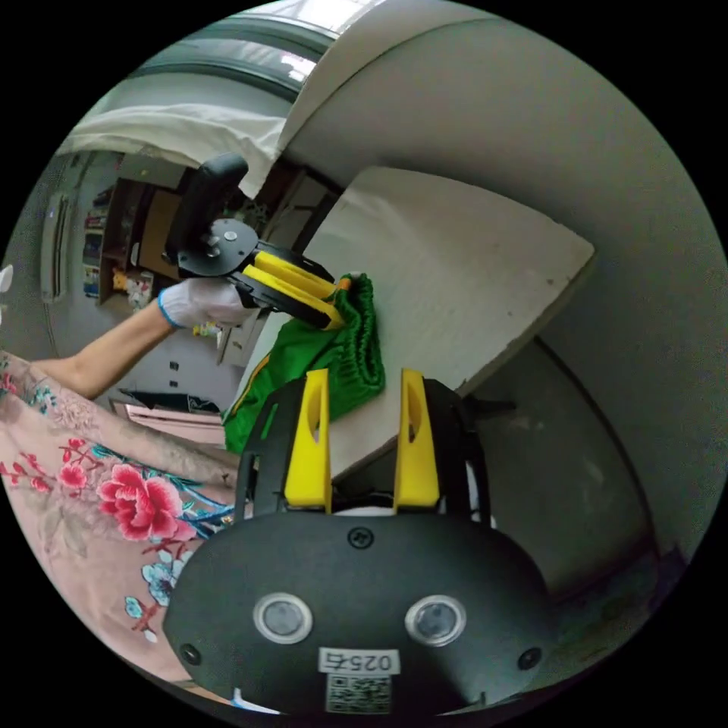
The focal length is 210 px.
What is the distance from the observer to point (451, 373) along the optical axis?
0.481 ft

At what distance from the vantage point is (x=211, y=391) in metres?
2.12

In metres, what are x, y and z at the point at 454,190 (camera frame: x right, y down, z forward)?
(0.090, -0.182, 0.159)

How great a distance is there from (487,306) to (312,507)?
154 mm

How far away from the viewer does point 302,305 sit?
6.75 inches

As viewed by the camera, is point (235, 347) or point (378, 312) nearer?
point (378, 312)

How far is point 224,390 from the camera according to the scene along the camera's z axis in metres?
2.20

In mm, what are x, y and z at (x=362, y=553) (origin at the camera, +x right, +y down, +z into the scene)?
(-1, 43, 40)

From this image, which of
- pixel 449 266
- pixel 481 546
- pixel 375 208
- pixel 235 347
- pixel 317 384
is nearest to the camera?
pixel 481 546

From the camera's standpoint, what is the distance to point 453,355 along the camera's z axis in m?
0.15

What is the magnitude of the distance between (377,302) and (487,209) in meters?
0.14

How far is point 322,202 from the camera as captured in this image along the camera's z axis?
2.745ft

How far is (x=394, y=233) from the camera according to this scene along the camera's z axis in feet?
0.70

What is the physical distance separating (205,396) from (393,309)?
2761 mm

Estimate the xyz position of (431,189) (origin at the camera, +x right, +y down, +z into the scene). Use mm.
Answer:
(73, -204, 181)

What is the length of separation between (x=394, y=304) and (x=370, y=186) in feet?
0.82

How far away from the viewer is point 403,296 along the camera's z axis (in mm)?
190

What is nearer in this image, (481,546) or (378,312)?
(481,546)

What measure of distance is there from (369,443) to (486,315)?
0.15 m

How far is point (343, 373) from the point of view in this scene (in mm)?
185

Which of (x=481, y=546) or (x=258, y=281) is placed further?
(x=258, y=281)

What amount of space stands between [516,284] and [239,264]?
22.1 cm

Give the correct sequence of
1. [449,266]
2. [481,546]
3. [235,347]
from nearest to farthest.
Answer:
[481,546]
[449,266]
[235,347]
